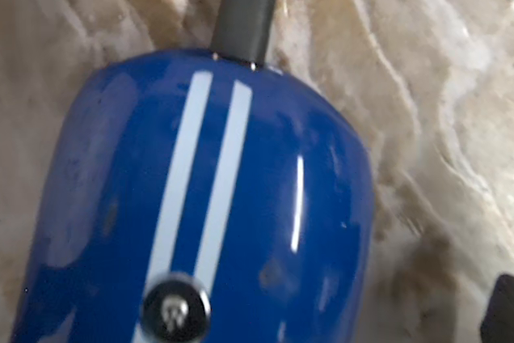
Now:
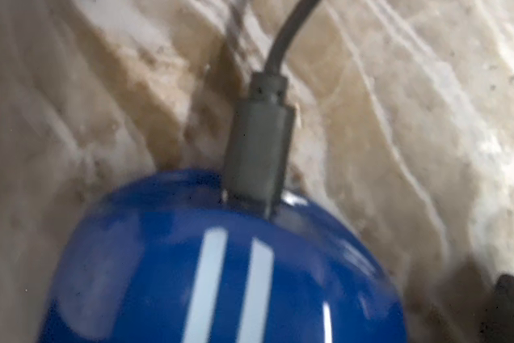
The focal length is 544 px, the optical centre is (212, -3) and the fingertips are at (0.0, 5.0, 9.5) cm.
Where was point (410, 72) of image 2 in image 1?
out of view
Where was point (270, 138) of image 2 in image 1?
[255, 6]
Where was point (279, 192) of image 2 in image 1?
[262, 55]
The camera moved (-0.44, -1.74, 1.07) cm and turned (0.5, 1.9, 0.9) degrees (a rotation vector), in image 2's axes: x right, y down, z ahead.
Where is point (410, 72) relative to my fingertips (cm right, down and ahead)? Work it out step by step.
Same point in image 1: out of view, so can't triangulate
Estimated depth ≈ 9.6 cm
Right of the camera = (x - centre x) · depth / focal length = (410 - 212) · 9.6 / 544 = 3.5 cm
Down from the camera = (y - centre y) · depth / focal length = (72 - (-3)) · 9.6 / 544 = 1.3 cm
Offset = (right, down, depth) - fingertips = (3.5, 1.3, 9.6) - (0.0, 5.0, 9.5) = (3.5, -3.7, 0.1) cm
Between the fingers? no
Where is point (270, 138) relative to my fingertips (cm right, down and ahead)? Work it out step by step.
Same point in image 1: (255, 6)
Lens distortion: small
Without the rotation = (255, 6) rotated by (-0.5, -1.9, -0.9) degrees = (237, 10)
Shift in y = 10 - 138 = -128 px
Pixels from centre = 10 - (-3) = 13 px
Depth = (focal length · move down - pixels from centre · move ahead) / shift = (544 · (-1.74) - 13 · 1.07) / (-128) = (-946.56 - 13.91) / (-128) = -960.47 / (-128) = 7.5 cm
Right of the camera = (x - centre x) · depth / focal length = (270 - 212) · 7.5 / 544 = 0.8 cm
Down from the camera = (y - centre y) · depth / focal length = (138 - (-3)) · 7.5 / 544 = 1.9 cm
Offset = (right, down, depth) - fingertips = (0.8, 1.9, 7.5) - (0.0, 5.0, 9.5) = (0.8, -3.1, -2.0) cm
Between the fingers? no
